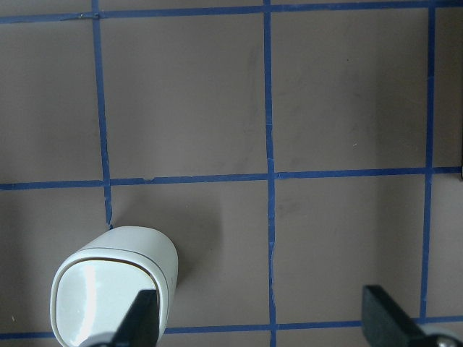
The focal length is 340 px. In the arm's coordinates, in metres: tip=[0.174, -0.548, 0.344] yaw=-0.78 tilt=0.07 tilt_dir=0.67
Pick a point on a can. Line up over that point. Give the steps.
Can: at (109, 290)
Spot straight below the gripper: (240, 201)
Gap right in the picture ≈ -0.155 m
Gap up in the picture ≈ -0.082 m
Picture right, in the arm's axes = (cos(yaw), sin(yaw)) = (cos(-0.78), sin(-0.78)) = (0.711, -0.703)
Picture up, in the arm's axes = (-sin(yaw), cos(yaw)) = (0.703, 0.711)
Move = gap right * picture right + gap up * picture up = -0.155 * (0.711, -0.703) + (-0.082) * (0.703, 0.711) = (-0.168, 0.051) m
Target = tip + move = (0.174, -0.548) + (-0.168, 0.051) = (0.006, -0.497) m
Distance to move = sqrt((-0.168)^2 + 0.051^2) = 0.176 m
Lined up to begin with (within 0.02 m)? 0.176 >= 0.02, so no
